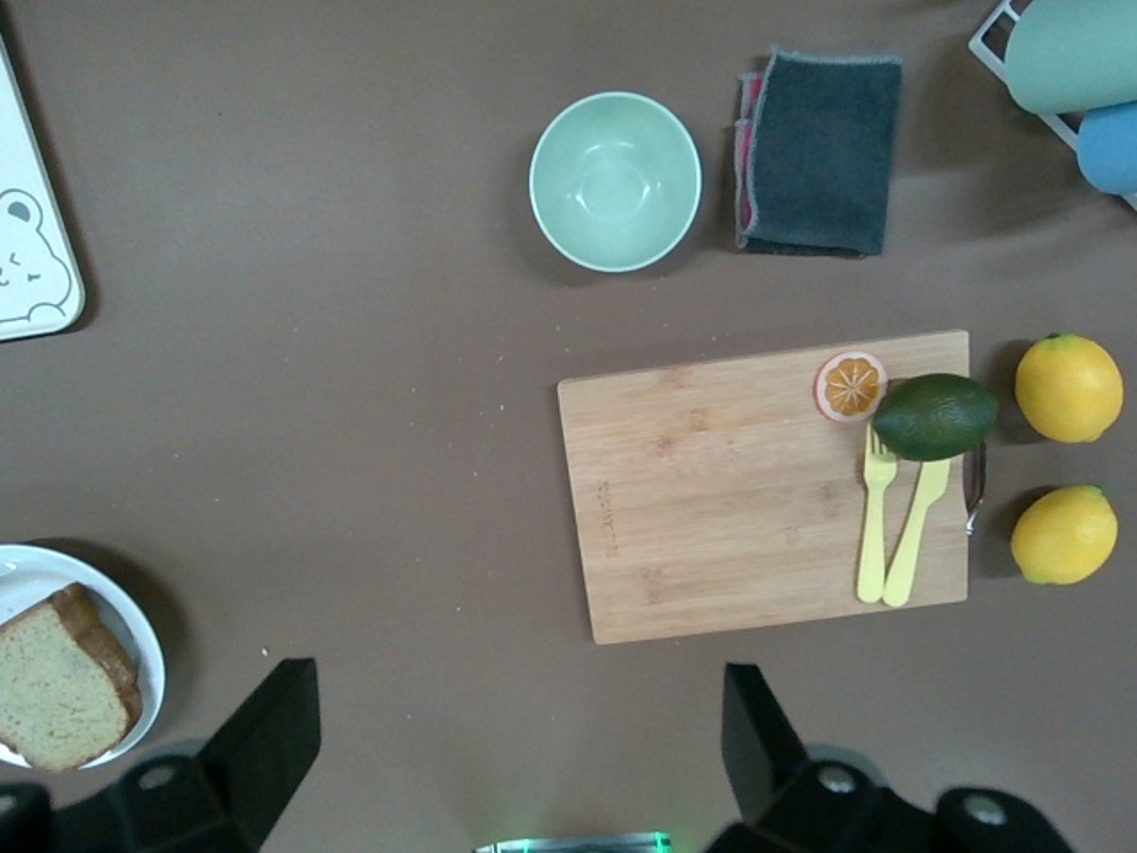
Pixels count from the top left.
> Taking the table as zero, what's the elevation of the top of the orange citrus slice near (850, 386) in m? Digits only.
0.017
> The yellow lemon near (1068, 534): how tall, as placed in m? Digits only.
0.054
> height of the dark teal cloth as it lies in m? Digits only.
0.033
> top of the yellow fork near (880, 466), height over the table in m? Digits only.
0.021
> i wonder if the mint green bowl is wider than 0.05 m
Yes
